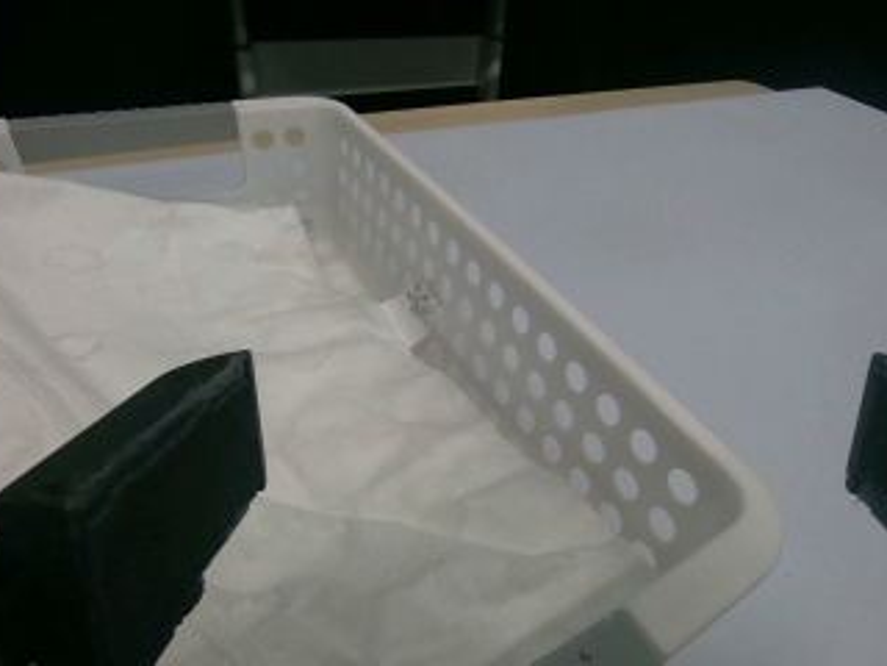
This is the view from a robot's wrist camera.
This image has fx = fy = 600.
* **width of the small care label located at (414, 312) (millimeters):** 19
